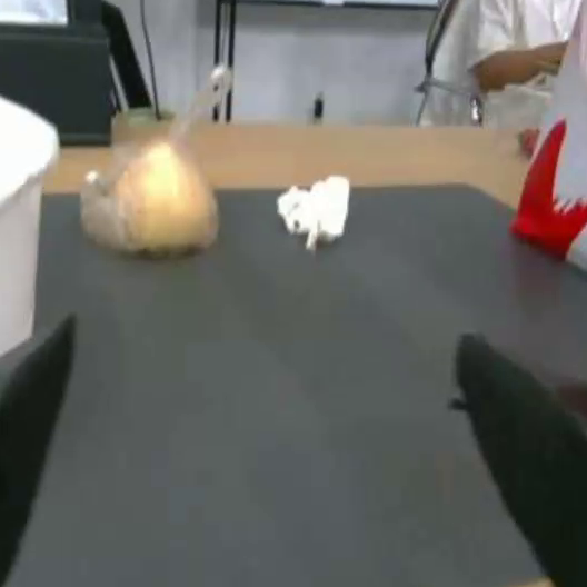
- the white tissue seen at (317, 212) - width: 5.4 cm
- depth reading for the white tissue seen at (317, 212): 44.1 cm
